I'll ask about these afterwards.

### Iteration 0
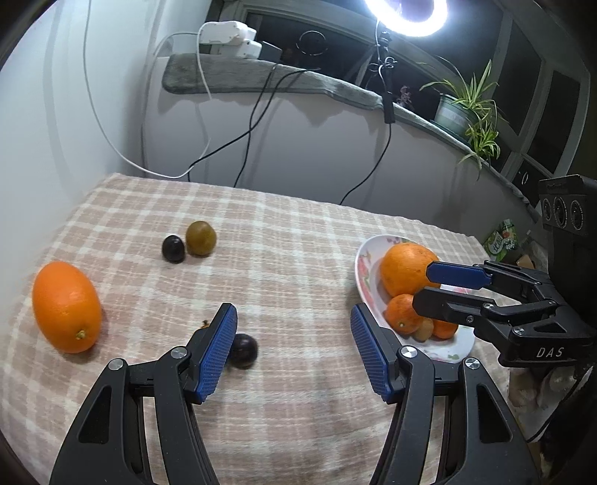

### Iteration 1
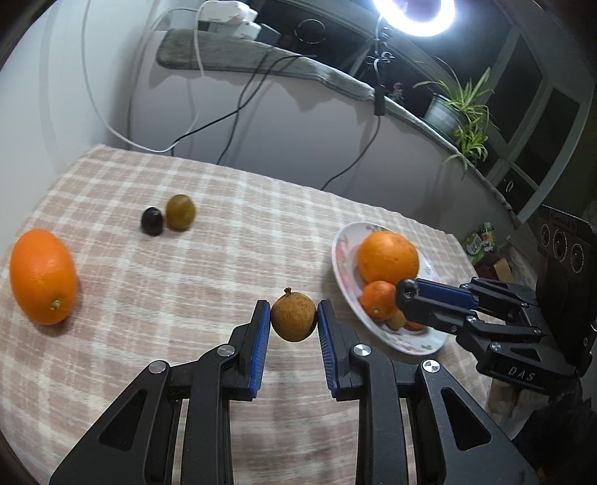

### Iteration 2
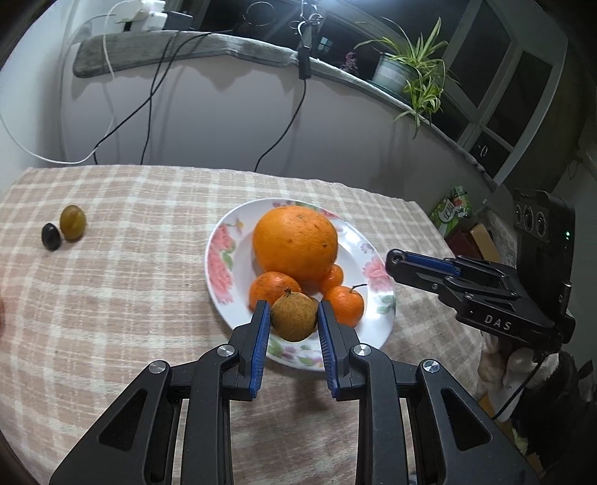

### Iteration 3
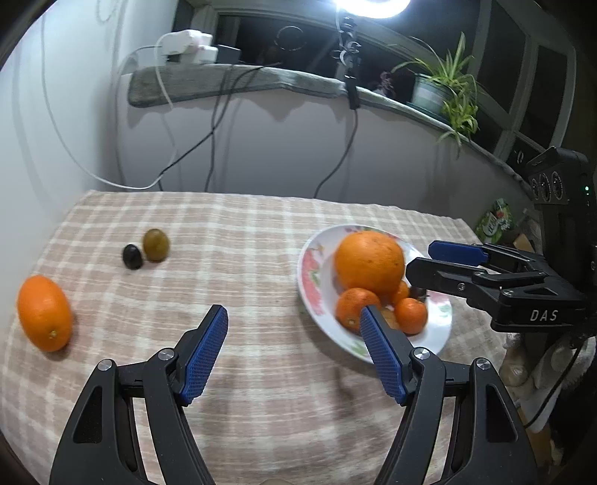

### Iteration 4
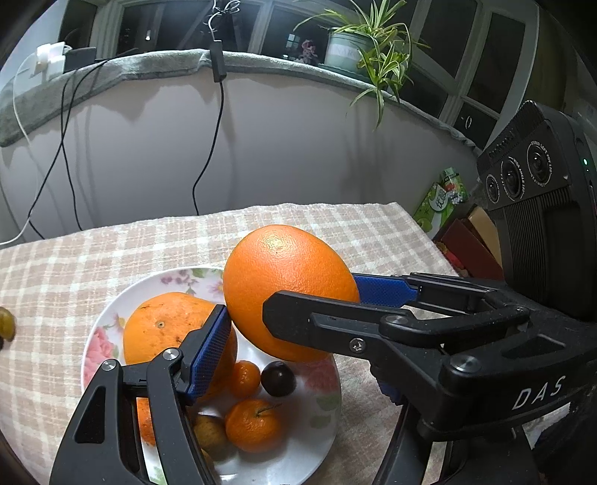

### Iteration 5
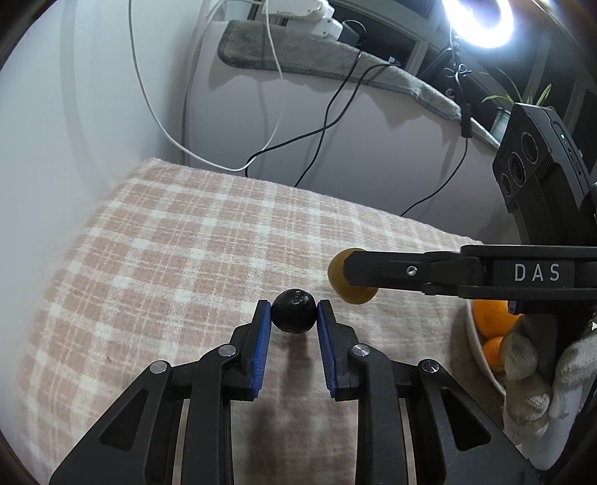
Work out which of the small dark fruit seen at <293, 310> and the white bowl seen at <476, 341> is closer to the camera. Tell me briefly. The small dark fruit, I think.
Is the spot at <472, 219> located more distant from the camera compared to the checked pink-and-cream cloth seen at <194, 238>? yes
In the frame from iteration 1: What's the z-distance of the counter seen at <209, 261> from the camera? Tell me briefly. Somewhere near 20.3 centimetres.
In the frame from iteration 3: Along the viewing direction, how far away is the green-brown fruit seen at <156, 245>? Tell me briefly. 21.3 centimetres, roughly.
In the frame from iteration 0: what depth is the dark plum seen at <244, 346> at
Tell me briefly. Maybe 15.1 centimetres.
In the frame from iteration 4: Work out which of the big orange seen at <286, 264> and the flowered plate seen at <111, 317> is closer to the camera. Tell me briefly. The big orange is closer.
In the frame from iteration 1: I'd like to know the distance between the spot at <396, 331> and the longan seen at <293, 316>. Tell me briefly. Looks like 15.8 centimetres.
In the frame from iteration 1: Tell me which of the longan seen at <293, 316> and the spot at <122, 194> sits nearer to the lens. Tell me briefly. Should be the longan seen at <293, 316>.
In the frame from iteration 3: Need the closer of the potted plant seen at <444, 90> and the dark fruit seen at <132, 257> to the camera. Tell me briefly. The dark fruit is closer to the camera.
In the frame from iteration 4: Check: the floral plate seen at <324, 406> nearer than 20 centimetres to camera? yes
